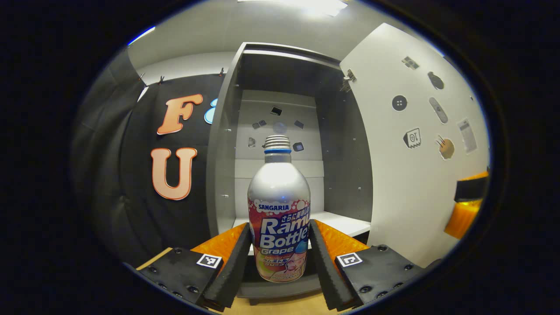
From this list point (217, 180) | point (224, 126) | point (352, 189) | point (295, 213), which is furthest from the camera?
point (352, 189)

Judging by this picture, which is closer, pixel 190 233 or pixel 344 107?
pixel 344 107

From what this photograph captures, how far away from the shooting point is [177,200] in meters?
0.55

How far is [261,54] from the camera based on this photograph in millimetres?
312

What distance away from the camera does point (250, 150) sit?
20.90 inches

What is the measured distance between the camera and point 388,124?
23.1 cm

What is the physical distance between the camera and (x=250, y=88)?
22.23 inches

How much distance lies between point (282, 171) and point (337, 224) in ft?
1.09

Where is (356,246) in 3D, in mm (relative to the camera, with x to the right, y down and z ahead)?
(60, 75, 75)

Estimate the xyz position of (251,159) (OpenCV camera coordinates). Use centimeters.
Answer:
(-10.1, -0.3, 52.3)

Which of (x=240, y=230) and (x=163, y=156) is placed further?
(x=163, y=156)

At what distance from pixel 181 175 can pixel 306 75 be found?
2.517ft

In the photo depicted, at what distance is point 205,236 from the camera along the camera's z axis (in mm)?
528

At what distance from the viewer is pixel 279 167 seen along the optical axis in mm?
115

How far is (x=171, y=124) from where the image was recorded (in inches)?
24.63

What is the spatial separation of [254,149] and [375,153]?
41.6cm

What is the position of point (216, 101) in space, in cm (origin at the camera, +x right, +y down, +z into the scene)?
(-37.3, -40.1, 71.7)

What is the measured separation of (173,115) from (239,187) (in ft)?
2.18

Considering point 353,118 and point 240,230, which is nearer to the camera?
point 240,230

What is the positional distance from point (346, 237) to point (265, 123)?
54.8 cm

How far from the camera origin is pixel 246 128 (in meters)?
0.55

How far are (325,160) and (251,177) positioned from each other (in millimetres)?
302

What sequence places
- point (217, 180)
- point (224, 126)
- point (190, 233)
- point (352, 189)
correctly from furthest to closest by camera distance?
point (190, 233) > point (352, 189) > point (224, 126) > point (217, 180)
